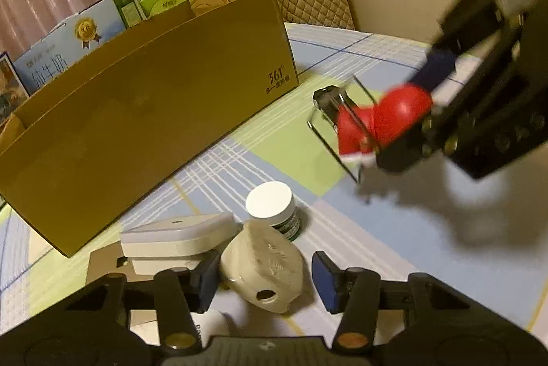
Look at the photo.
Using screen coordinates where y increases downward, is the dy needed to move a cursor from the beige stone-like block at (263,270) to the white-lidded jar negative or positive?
negative
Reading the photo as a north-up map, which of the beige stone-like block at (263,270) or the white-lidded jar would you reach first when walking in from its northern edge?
the white-lidded jar
